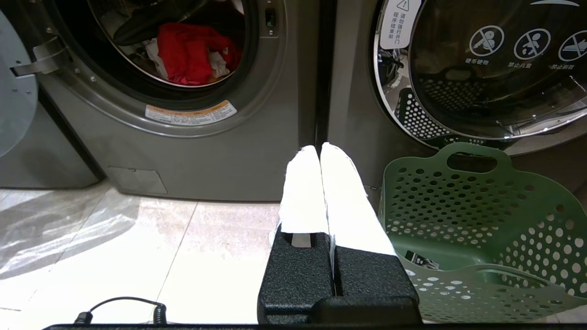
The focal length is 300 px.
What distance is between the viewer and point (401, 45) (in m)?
0.523

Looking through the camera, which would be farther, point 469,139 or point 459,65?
point 469,139

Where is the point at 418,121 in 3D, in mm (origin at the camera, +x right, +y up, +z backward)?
(264, 97, -627)

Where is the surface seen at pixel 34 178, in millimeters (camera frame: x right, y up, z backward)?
(-853, -37, -961)

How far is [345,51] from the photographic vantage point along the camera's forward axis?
0.570 m

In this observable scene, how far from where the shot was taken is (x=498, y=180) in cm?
65.4

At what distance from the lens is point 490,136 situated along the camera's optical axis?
24.29 inches

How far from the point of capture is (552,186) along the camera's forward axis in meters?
0.612

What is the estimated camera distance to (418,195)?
733mm

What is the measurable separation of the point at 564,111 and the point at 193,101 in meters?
0.799

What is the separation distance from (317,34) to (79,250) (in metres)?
0.879

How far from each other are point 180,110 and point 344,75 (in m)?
0.412

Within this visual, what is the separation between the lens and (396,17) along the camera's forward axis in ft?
1.620

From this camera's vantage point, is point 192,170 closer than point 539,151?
No

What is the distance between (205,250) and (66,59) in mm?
578

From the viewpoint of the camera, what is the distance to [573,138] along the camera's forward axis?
0.615m

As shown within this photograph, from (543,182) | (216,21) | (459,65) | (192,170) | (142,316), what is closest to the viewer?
(459,65)

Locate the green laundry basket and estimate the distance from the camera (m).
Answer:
[462,215], 0.748 m
